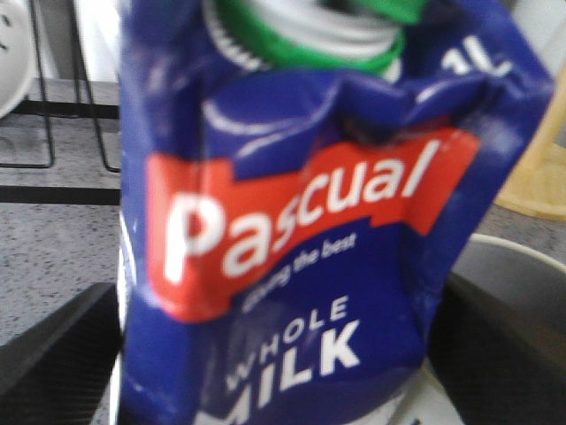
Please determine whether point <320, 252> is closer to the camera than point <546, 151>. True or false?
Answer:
true
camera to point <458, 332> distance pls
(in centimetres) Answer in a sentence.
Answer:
That's 8.6 centimeters.
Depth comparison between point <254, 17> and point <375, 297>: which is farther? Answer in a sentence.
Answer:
Point <375, 297> is further.
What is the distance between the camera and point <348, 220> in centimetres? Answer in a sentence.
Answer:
The camera is 7.2 centimeters from point <348, 220>.
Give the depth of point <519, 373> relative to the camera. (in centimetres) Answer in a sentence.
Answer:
I'd say 7.1 centimeters.
